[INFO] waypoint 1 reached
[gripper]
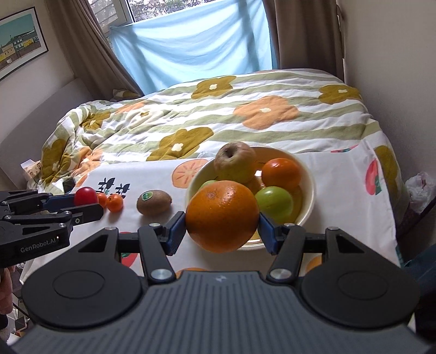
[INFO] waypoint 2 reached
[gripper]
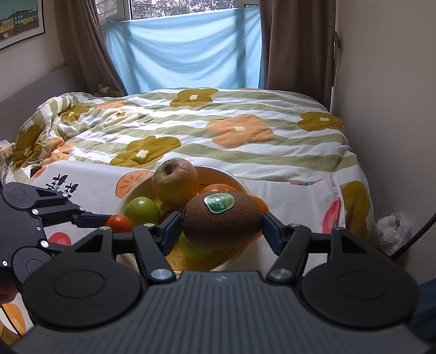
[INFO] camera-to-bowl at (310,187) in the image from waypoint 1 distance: 278mm.
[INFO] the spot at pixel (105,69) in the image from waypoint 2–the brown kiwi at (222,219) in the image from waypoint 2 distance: 1872mm.
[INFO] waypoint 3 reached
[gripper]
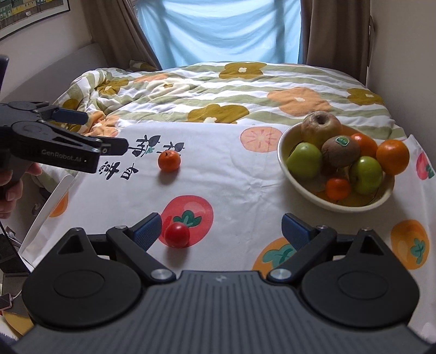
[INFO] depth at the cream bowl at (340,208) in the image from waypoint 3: 209mm.
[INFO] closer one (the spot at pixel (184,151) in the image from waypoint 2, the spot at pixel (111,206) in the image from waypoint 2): The spot at pixel (111,206) in the image from waypoint 2.
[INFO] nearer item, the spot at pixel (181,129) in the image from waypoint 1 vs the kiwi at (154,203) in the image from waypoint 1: The kiwi at (154,203) in the image from waypoint 1.
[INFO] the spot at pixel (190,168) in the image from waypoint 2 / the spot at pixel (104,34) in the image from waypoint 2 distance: 1801mm.
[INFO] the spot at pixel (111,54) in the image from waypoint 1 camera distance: 1365mm.
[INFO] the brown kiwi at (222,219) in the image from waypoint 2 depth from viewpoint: 121mm.
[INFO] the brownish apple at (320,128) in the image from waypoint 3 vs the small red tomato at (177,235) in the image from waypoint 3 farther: The brownish apple.
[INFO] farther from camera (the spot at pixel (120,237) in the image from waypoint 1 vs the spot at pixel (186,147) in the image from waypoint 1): The spot at pixel (186,147) in the image from waypoint 1.
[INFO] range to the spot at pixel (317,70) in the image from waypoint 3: 1032mm.
